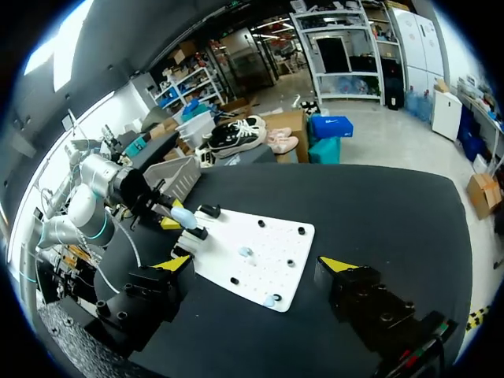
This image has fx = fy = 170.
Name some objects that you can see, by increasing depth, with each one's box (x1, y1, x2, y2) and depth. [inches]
1. light blue plastic part: [263, 295, 276, 308], 7.9 in
2. white pegboard: [177, 209, 315, 312], 10.7 in
3. light blue plastic part: [170, 207, 197, 229], 10.9 in
4. grey plastic basket: [143, 157, 201, 215], 18.7 in
5. black and white sneaker: [208, 117, 267, 158], 30.2 in
6. pink shoe: [268, 137, 298, 154], 34.3 in
7. pink shoe: [268, 128, 292, 138], 37.9 in
8. cardboard box: [263, 110, 309, 163], 43.5 in
9. blue box: [311, 116, 354, 139], 43.5 in
10. teal box: [309, 137, 341, 164], 43.7 in

